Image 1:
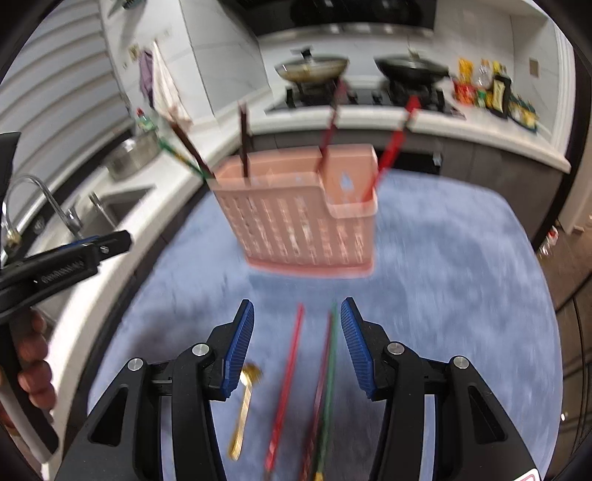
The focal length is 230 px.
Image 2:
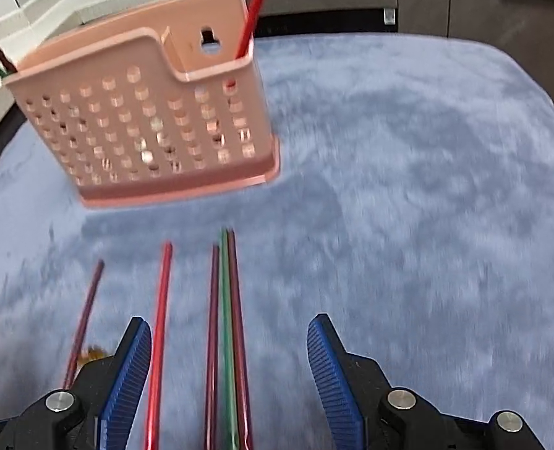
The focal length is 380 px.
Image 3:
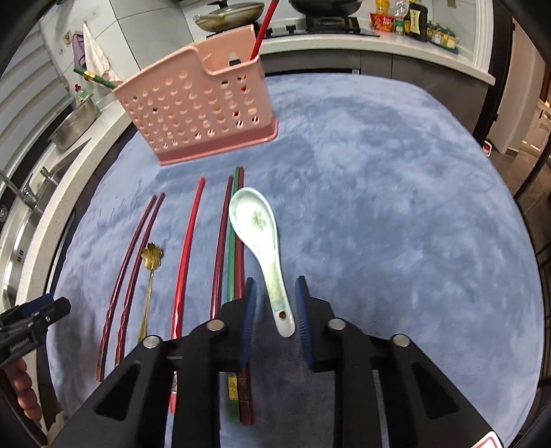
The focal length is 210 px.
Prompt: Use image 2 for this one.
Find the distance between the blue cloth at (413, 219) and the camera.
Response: The camera is separated from the blue cloth at (413, 219) by 255 millimetres.

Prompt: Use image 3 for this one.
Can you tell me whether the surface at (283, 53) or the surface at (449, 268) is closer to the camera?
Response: Out of the surface at (283, 53) and the surface at (449, 268), closest to the camera is the surface at (449, 268).

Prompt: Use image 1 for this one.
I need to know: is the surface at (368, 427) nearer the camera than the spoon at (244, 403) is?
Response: Yes.

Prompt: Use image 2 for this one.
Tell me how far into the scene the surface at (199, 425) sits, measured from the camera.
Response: The distance between the lens and the surface at (199, 425) is 194 millimetres.

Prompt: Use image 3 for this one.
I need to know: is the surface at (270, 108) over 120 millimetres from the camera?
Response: Yes.

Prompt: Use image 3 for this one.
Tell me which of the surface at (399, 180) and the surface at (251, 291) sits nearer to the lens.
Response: Measured from the camera, the closer of the surface at (399, 180) and the surface at (251, 291) is the surface at (251, 291).

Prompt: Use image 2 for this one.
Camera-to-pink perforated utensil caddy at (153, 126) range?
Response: The distance from the camera to the pink perforated utensil caddy at (153, 126) comes out to 256 millimetres.

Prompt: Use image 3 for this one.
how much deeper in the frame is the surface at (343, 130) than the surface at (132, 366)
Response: The depth gap between the surface at (132, 366) and the farther surface at (343, 130) is 175 millimetres.

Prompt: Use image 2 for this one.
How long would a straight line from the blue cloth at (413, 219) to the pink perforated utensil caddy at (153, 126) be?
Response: Taking depth into account, the blue cloth at (413, 219) and the pink perforated utensil caddy at (153, 126) are 193 millimetres apart.

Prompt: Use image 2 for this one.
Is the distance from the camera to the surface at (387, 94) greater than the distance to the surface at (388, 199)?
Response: Yes.

